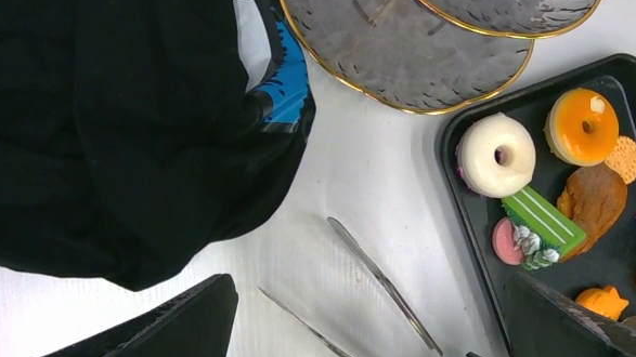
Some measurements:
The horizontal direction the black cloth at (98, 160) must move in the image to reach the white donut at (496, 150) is right.
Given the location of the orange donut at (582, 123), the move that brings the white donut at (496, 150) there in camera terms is 84 millimetres right, 28 millimetres up and 21 millimetres forward.
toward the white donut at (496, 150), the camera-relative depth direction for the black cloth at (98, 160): farther
